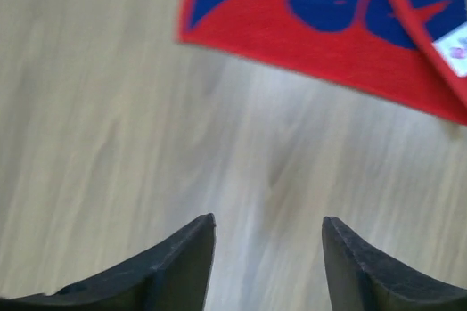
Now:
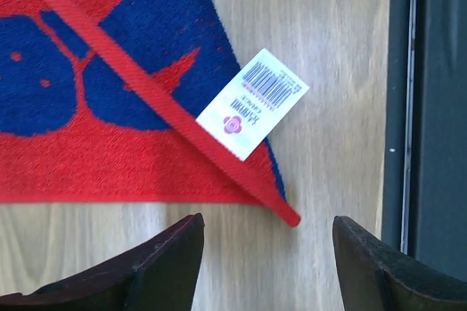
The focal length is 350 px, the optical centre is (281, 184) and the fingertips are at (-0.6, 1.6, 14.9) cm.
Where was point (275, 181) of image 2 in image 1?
out of view
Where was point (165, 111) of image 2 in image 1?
[417, 33]
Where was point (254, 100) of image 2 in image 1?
out of view
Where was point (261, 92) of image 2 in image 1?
out of view
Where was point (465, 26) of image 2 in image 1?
out of view
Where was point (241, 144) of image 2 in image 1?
[459, 67]
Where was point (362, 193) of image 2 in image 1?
out of view
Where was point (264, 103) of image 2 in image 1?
out of view
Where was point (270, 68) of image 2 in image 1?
out of view
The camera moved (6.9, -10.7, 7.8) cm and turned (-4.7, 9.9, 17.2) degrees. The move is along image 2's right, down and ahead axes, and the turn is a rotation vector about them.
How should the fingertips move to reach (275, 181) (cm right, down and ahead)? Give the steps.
Same point in image 1: out of view, so can't triangulate
Depth by eye ≈ 17.4 cm
Right of the camera = (x - centre x) · depth / focal length = (275 - 281) · 17.4 / 350 = -0.3 cm
Down from the camera = (y - centre y) · depth / focal length = (181 - 184) · 17.4 / 350 = -0.1 cm
Offset = (right, down, depth) - fingertips = (-0.3, -0.1, 17.4) - (-0.6, 1.6, 14.9) = (0.3, -1.7, 2.5) cm
Would the fingertips close on that exact spot? no
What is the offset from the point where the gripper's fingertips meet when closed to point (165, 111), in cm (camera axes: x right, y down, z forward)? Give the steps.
Same point in image 1: (417, 33)
Lens distortion: small
Corrected for the turn = (417, 33) rotated by (4.7, -9.9, -17.2) degrees = (302, -20)
Shift in x = 302 - 165 = 137 px
Pixels from centre = 302 - 281 = 21 px
Depth = (focal length · move right - pixels from centre · move ahead) / shift = (350 · 6.9 - 21 · 7.8) / 137 = (2415 - 163.8) / 137 = 2251.2 / 137 = 16.4 cm
Right of the camera = (x - centre x) · depth / focal length = (165 - 281) · 16.4 / 350 = -5.4 cm
Down from the camera = (y - centre y) · depth / focal length = (111 - 184) · 16.4 / 350 = -3.4 cm
Offset = (right, down, depth) - fingertips = (-5.4, -3.4, 16.4) - (-0.6, 1.6, 14.9) = (-4.8, -5.0, 1.5) cm
Would the fingertips close on that exact spot? no
